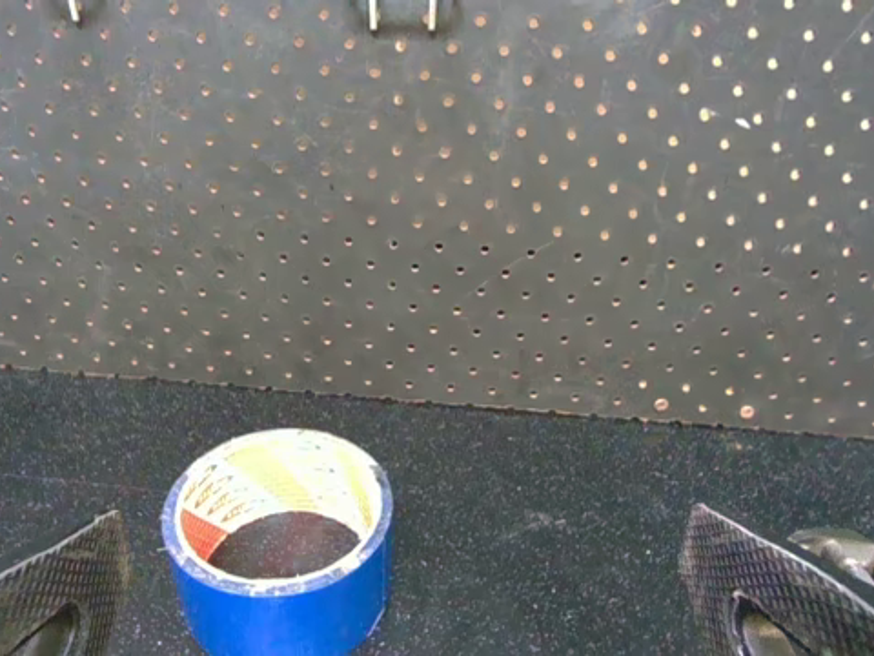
<question>What's the distance from my viewpoint to the tape roll seen at x=275, y=545? Roughly is fine. Say it as you would aloud.</question>
<answer>Twenty-eight centimetres</answer>
<question>Please say if the tape roll seen at x=275, y=545 is on the left or right of the tool.</question>
<answer>Left</answer>
